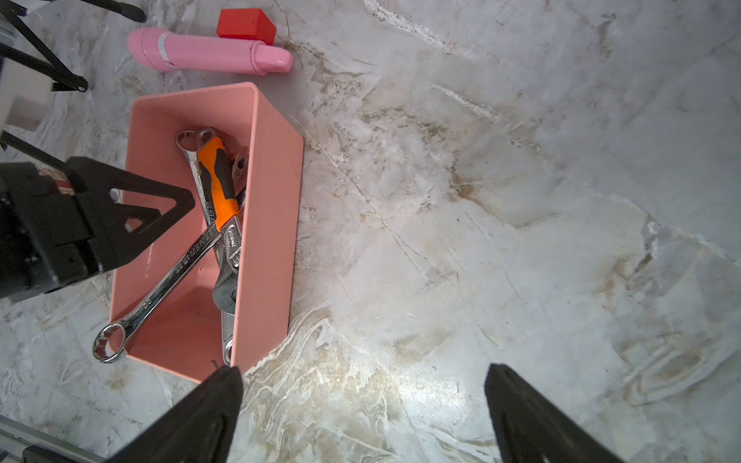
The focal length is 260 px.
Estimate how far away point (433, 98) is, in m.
0.246
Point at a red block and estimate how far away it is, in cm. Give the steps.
Location: (243, 23)
Edges: (219, 19), (275, 28)
Size in the image = sqrt((275 - 219)**2 + (28 - 19)**2) = 57 px
True size ~ 6.4 cm
Distance from the camera = focal length * true size / size in the image = 260 * 6.4 / 57 = 29.2 cm
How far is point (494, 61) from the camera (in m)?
0.230
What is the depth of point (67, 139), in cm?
44.0
